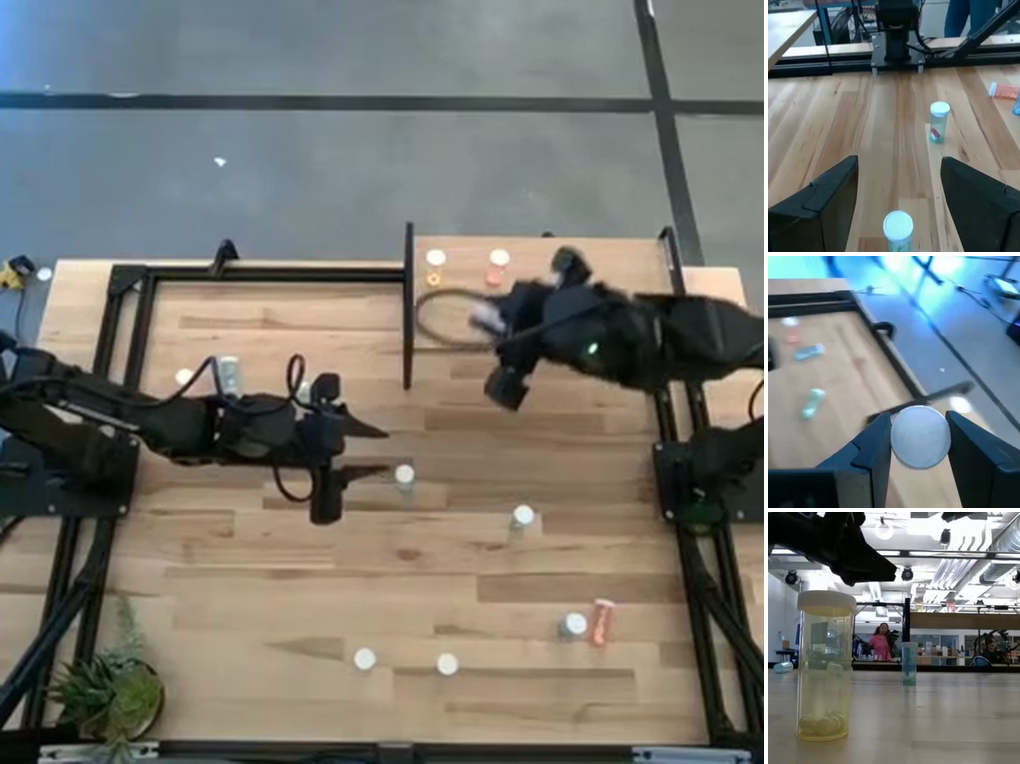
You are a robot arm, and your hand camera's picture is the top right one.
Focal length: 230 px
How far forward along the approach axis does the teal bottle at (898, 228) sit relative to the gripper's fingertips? About 0.056 meters.
